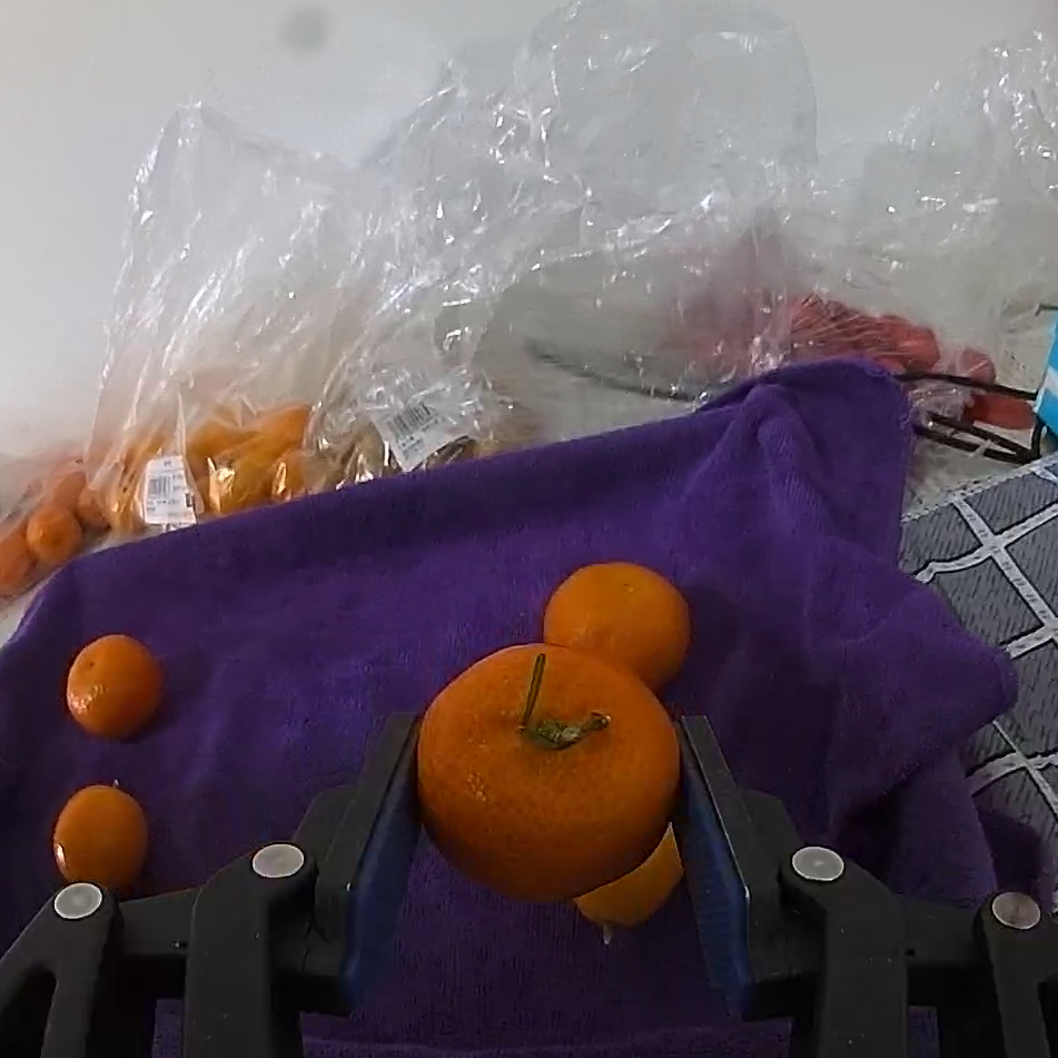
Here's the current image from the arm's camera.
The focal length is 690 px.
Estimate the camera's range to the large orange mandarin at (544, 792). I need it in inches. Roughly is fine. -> 4 inches.
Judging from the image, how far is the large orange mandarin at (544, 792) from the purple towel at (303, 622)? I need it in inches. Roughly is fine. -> 7 inches.
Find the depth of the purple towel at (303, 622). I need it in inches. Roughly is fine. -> 10 inches.
